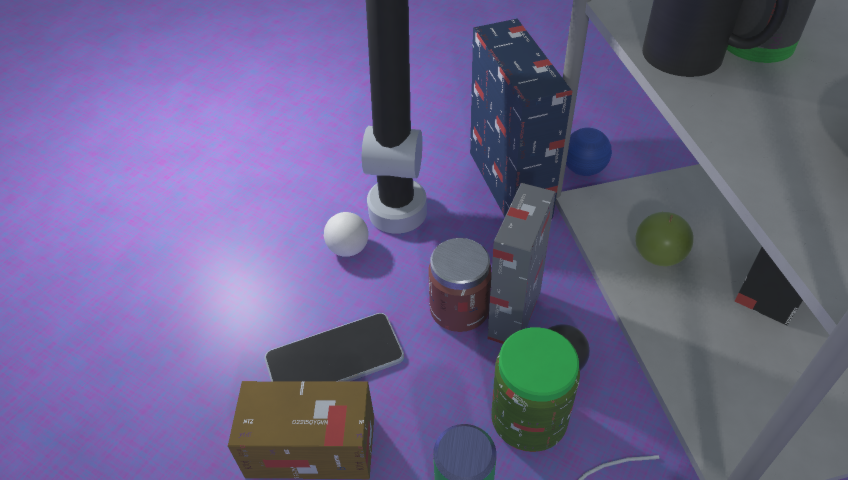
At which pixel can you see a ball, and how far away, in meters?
(346, 234), 0.869 meters

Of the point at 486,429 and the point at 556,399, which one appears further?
the point at 486,429

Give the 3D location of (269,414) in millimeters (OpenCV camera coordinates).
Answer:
(-149, 169, 681)

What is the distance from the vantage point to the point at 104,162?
1047mm

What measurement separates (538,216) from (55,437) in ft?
1.85

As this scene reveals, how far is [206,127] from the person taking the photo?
3.589 feet

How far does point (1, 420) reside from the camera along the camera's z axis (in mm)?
769

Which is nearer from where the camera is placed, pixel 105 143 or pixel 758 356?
pixel 758 356

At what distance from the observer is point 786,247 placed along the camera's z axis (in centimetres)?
50.7

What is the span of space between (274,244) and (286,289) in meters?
0.08

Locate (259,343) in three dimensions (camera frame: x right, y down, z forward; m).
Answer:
(-0.193, 0.121, 0.825)

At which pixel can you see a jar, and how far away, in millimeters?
[459, 284], 758 millimeters

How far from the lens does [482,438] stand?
23.41 inches

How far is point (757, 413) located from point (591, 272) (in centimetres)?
24.5

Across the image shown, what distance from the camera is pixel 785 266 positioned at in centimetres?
50.1

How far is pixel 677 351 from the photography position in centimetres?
78.7

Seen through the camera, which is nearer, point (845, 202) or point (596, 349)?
point (845, 202)

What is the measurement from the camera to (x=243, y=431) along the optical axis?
67.0 centimetres

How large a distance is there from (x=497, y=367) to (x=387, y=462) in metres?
0.16
